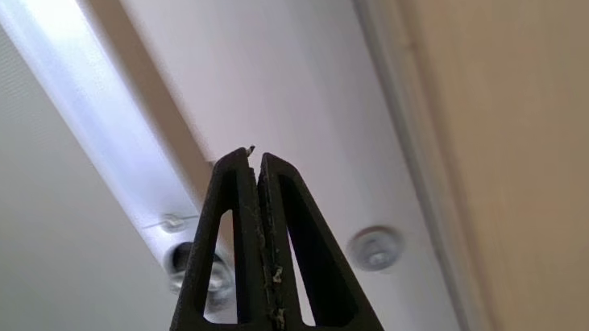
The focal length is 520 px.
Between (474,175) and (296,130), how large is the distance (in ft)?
0.60

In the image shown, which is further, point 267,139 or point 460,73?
point 267,139

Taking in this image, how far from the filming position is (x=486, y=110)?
0.30 meters

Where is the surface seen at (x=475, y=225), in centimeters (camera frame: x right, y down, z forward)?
(10.9, 3.7, 33.7)

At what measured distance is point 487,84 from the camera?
290 millimetres

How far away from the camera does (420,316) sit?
1.956 ft

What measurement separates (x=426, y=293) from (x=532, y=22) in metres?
0.37

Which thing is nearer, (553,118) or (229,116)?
(553,118)

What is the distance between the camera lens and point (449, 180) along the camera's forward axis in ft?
1.05

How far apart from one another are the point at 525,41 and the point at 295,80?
0.652ft

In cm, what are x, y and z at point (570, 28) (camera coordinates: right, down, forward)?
(13.1, -6.6, 27.8)

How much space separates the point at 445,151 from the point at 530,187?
0.182 feet

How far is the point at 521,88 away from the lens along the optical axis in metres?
0.29

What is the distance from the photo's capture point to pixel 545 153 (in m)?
0.31

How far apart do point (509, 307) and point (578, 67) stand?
0.540ft

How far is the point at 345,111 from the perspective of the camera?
1.526 feet

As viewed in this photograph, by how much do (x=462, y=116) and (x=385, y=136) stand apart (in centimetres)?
18.6

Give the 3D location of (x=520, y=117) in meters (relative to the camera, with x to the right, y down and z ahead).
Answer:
(0.118, -0.025, 0.300)

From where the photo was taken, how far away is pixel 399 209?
0.53 m

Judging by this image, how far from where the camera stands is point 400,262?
0.56 m
